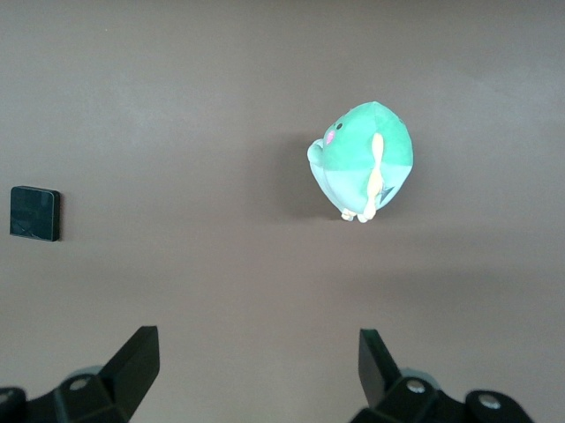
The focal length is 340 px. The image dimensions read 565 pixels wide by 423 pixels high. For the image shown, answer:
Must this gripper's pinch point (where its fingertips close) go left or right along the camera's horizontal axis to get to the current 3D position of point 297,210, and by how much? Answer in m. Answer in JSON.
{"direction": "right", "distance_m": 0.032}

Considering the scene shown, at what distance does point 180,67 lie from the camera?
527mm

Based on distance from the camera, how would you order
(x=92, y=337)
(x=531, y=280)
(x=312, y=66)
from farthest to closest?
(x=92, y=337) > (x=531, y=280) > (x=312, y=66)

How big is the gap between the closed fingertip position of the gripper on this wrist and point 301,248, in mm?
402

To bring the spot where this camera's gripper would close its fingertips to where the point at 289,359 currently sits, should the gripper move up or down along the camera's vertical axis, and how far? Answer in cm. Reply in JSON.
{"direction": "down", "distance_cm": 19.8}

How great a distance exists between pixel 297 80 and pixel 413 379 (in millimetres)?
490

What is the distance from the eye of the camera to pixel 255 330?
23.14 inches

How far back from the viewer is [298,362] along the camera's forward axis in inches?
23.39

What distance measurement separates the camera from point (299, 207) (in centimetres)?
55.4

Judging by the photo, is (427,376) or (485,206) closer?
(485,206)

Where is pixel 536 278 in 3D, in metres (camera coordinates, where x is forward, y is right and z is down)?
(0.558, 0.415, 0.109)

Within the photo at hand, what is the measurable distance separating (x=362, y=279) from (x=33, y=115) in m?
0.598

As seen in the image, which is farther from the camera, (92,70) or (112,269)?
(112,269)

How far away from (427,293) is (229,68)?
486 mm

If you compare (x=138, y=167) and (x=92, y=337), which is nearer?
(x=138, y=167)

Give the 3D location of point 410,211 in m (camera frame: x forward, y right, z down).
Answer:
(0.549, 0.203, -0.003)

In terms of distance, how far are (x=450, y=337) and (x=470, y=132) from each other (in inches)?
13.47

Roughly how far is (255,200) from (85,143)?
0.291 meters

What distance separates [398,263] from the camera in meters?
0.562

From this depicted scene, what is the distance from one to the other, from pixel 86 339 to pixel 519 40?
86.0cm

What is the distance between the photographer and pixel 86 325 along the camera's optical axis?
1.960 ft

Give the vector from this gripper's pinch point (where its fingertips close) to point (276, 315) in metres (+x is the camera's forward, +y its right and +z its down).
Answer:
(0.419, -0.003, 0.116)

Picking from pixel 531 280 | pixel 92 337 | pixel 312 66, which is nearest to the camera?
pixel 312 66

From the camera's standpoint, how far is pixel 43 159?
555mm

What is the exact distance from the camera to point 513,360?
22.77 inches

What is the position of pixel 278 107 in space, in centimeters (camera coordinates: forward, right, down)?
(53.1, -1.0, -16.5)

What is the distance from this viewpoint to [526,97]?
1.697 feet
